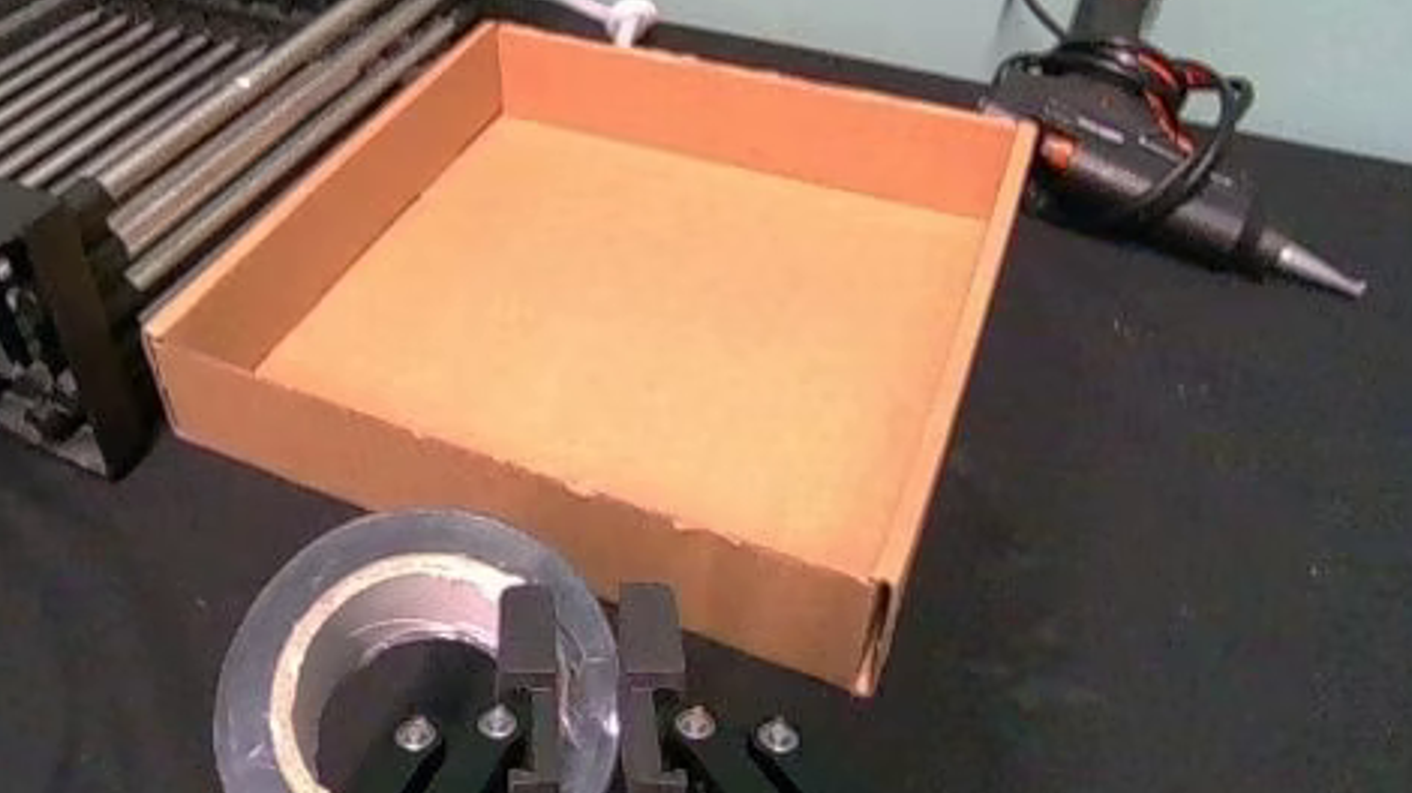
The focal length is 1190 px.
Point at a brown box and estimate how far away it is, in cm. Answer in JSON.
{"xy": [629, 301], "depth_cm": 37.2}
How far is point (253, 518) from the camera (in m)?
0.311
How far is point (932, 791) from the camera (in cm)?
24.3
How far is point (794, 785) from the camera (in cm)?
15.0
